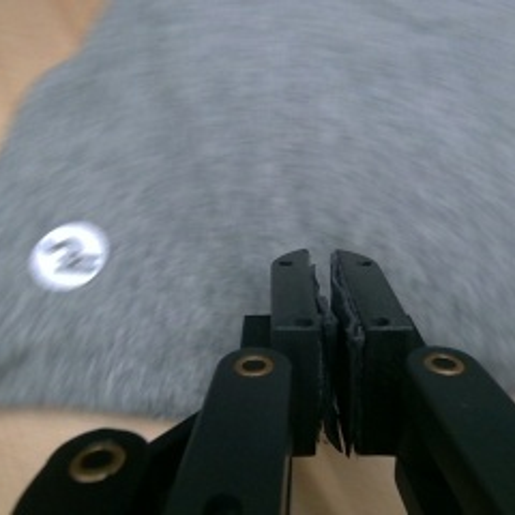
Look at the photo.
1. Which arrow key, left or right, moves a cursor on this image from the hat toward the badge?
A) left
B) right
A
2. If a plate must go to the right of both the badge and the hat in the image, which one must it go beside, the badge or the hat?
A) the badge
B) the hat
B
